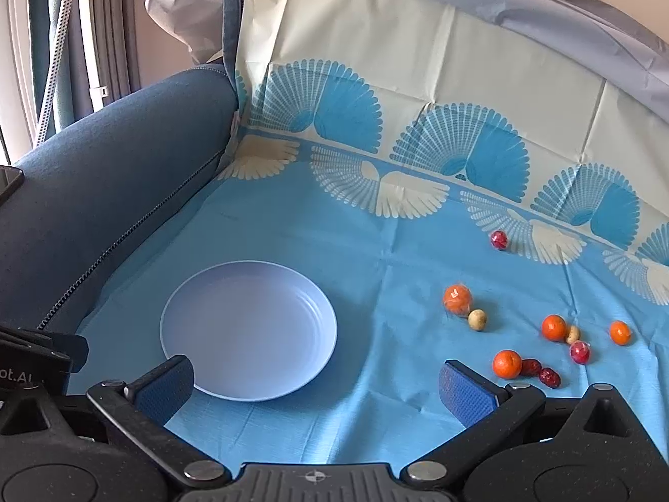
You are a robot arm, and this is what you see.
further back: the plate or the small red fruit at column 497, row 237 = The small red fruit
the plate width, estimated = 19.7 cm
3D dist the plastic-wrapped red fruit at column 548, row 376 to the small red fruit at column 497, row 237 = 26.0 cm
